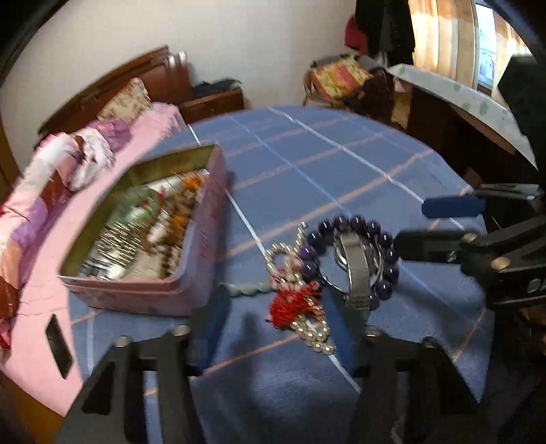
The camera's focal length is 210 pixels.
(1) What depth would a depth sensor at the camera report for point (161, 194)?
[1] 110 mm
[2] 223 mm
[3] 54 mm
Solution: 2
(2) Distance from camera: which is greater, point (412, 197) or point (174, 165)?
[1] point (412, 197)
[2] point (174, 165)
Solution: 2
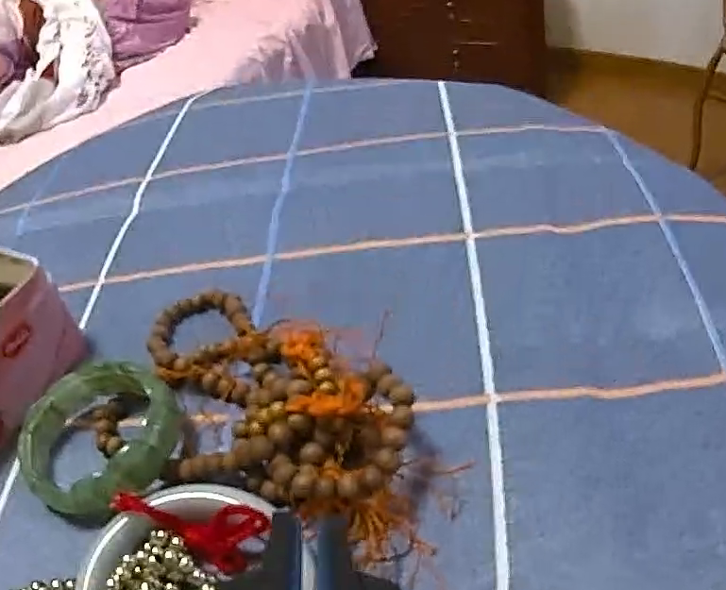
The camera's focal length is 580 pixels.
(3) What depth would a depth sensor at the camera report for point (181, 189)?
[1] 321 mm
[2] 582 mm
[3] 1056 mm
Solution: 1
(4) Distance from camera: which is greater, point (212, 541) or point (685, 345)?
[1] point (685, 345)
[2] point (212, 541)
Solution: 1
